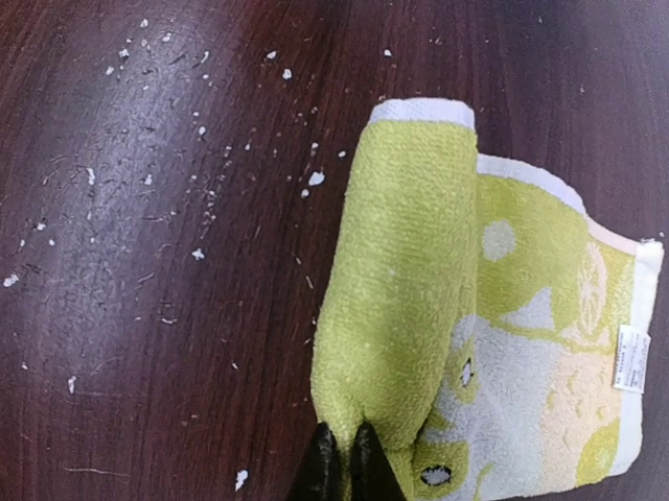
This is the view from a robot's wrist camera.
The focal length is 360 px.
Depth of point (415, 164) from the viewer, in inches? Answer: approx. 3 inches
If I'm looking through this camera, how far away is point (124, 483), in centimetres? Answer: approx. 9 centimetres
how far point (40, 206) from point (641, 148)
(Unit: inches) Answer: approx. 12 inches
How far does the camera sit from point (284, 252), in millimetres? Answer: approx. 109 millimetres
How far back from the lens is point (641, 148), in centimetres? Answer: approx. 17 centimetres
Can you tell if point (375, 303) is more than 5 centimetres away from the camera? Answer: yes
